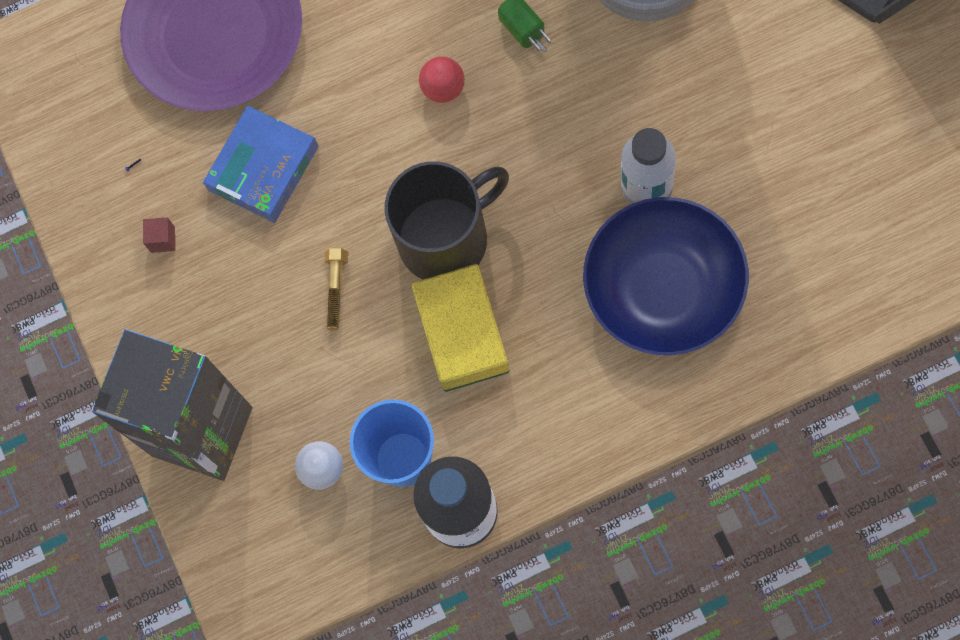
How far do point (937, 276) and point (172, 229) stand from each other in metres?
0.70

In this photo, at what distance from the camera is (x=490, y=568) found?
2.45 m

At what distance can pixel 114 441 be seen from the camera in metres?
2.54

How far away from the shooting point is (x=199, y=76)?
1.72m

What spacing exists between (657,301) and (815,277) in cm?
14.5

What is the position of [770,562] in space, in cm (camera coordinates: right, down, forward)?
(39.2, 32.8, 242.5)

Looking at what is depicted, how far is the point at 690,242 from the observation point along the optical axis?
64.53 inches

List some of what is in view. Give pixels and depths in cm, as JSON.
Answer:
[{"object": "bottle", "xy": [455, 502], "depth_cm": 146.4}, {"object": "ball", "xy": [318, 465], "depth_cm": 157.4}]

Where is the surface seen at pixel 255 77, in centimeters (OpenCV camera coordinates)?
(-21.4, -23.1, 170.7)

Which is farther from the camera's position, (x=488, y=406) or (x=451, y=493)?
(x=488, y=406)

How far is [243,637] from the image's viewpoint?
5.192 feet

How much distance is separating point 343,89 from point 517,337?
0.974 feet

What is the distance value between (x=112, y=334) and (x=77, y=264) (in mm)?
78

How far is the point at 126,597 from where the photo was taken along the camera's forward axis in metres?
2.48

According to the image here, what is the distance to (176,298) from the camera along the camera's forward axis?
1669 millimetres

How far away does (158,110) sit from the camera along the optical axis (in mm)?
1719

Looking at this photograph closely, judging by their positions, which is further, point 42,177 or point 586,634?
point 586,634
